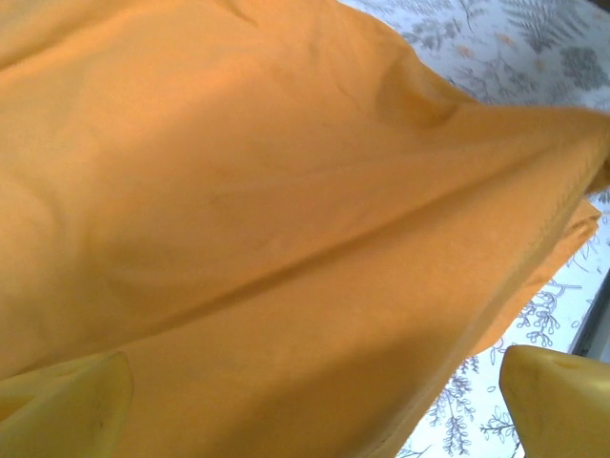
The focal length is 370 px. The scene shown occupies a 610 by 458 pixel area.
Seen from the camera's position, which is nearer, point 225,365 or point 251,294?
point 225,365

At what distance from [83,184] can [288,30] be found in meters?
0.212

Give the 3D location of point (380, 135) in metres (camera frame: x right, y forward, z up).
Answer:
(0.053, 0.272, 0.068)

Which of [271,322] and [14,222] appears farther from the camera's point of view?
[14,222]

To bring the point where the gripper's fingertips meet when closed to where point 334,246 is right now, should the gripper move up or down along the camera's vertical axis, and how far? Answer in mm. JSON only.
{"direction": "up", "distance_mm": 25}

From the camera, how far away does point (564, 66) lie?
36.3 cm

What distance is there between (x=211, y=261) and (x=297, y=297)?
0.053 m

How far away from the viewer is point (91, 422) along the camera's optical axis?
0.079 metres

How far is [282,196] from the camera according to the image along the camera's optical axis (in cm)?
23.1

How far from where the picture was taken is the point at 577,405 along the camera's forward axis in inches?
2.70

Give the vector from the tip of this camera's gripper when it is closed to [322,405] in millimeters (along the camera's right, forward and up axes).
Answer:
(4, 62, -40)

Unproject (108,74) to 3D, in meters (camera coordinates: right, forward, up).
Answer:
(-0.144, 0.264, 0.111)

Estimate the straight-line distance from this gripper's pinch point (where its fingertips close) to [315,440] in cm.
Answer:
7.8

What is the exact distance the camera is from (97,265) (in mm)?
196

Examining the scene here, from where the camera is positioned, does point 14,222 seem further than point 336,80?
No

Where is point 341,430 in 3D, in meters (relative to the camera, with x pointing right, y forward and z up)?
(0.014, 0.152, -0.083)

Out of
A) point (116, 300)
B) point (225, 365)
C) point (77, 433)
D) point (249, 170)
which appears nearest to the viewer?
point (77, 433)

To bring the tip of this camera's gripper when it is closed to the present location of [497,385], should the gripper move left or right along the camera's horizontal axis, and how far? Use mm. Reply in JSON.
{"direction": "right", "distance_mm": 102}

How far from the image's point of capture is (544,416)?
0.078 meters

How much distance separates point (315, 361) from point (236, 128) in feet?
0.555

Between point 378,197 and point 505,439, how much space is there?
0.475 ft

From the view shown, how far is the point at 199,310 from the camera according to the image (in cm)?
19.0

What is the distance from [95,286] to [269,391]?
0.348ft

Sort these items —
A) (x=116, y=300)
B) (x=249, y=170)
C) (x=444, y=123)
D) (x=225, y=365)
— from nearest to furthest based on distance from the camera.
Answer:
(x=225, y=365), (x=116, y=300), (x=249, y=170), (x=444, y=123)

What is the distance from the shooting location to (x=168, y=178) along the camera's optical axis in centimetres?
22.9

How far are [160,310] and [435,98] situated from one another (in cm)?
24.2

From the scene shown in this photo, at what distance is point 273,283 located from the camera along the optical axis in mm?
198
